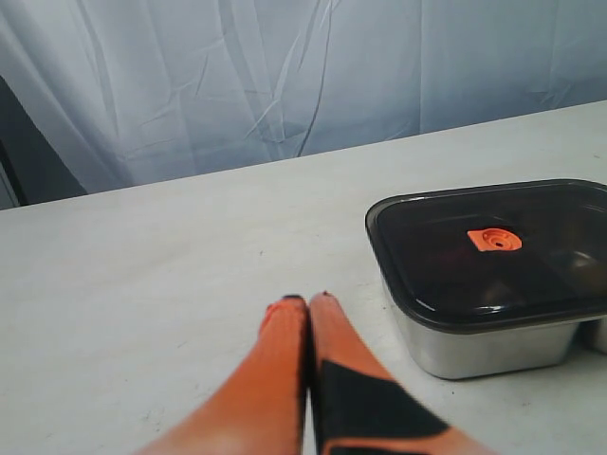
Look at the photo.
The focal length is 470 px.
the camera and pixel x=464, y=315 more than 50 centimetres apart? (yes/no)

no

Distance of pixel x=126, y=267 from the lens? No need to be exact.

49 centimetres

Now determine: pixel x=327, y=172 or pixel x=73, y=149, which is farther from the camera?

pixel x=73, y=149

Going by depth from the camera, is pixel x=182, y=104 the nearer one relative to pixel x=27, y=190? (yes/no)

yes

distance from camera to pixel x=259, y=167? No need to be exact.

68 centimetres

